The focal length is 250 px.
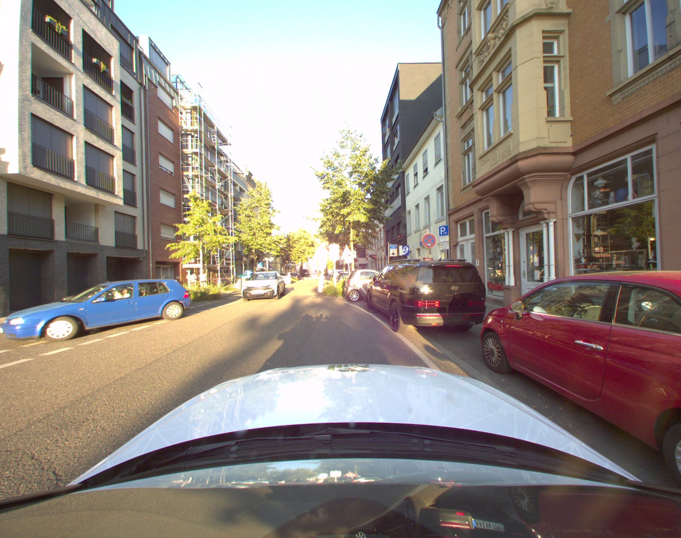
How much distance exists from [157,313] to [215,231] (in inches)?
380

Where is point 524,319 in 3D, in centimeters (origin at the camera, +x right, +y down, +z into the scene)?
(223, 64, 317)

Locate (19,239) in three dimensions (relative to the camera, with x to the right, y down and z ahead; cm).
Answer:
(-1407, -120, 1101)

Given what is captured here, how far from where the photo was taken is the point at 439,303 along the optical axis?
536cm

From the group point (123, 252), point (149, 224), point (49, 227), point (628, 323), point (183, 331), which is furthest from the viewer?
point (149, 224)

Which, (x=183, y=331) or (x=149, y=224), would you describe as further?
(x=149, y=224)

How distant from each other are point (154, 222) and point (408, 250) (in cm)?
1980

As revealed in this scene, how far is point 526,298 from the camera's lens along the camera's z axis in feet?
10.9

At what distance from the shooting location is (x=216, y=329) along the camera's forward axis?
6710 millimetres

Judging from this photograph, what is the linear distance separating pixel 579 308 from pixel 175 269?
26380mm

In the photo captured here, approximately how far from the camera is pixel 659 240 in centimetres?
506

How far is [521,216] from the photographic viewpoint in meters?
8.77

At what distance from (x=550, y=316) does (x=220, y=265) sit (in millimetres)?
27540

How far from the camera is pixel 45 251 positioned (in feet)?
40.8

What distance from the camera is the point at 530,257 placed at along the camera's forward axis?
8823mm

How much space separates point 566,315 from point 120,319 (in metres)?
10.0

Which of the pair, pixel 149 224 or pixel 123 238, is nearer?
pixel 123 238

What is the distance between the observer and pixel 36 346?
5.99 m

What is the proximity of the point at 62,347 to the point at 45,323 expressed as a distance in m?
0.97

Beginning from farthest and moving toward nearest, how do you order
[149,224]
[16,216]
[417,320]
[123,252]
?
[149,224] > [123,252] > [16,216] > [417,320]

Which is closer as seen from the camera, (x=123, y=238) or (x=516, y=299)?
(x=516, y=299)

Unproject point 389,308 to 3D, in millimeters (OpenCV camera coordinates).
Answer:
(1146, 1030, 6582)

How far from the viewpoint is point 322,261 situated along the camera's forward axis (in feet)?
54.7
